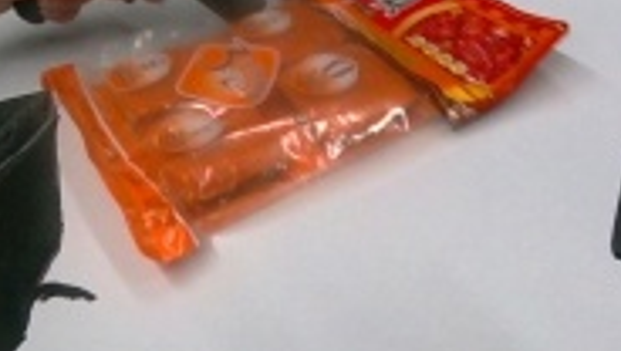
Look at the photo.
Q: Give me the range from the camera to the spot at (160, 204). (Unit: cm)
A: Roughly 34.7 cm.
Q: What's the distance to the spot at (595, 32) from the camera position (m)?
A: About 0.441 m from the camera.
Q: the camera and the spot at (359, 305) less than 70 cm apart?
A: Yep
